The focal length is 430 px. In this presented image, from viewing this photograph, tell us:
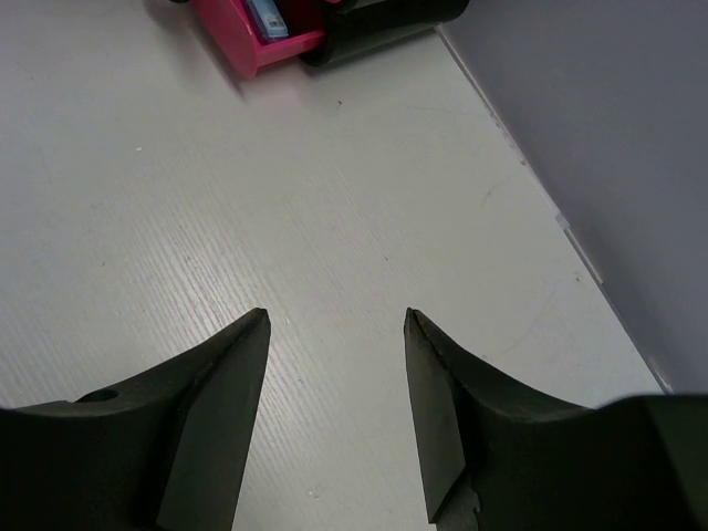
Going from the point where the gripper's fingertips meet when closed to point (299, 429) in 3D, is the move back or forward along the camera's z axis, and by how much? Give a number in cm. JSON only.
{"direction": "forward", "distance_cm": 15.4}

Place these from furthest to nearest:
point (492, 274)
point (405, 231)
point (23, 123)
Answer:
point (492, 274)
point (405, 231)
point (23, 123)

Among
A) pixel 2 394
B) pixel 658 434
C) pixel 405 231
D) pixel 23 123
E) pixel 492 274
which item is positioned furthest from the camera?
pixel 492 274

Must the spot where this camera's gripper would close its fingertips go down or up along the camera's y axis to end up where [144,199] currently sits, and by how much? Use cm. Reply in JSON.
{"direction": "up", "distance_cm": 6.8}

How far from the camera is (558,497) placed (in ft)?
0.152

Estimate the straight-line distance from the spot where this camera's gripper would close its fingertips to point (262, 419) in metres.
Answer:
0.179

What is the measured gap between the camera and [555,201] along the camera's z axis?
0.488 meters

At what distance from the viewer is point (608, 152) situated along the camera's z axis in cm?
41.9

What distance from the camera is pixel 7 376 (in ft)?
0.815

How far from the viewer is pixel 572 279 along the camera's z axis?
0.454 meters

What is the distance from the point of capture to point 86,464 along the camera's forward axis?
0.053 metres

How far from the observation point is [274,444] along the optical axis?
0.966 ft

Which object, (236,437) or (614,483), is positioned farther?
(236,437)

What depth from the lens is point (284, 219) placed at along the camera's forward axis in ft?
1.132

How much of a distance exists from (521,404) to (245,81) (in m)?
0.369

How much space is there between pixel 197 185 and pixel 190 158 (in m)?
0.023

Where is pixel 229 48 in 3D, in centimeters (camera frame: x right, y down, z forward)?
(-10.0, -18.0, 34.6)

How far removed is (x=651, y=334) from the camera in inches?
18.54

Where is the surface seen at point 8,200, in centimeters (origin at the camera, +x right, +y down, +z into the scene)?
(-22.1, -4.6, 27.4)

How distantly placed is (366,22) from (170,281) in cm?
27.0

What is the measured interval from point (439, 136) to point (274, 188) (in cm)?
18.7

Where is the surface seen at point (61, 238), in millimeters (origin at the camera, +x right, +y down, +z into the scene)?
(-191, -22, 279)

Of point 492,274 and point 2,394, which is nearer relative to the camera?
point 2,394

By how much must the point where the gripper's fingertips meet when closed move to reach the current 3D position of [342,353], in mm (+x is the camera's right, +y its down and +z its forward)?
(-3, 46, 183)

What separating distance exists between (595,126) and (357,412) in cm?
35.2

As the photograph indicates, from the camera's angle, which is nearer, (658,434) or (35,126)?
(658,434)

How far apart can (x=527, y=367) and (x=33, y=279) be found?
39.1 centimetres
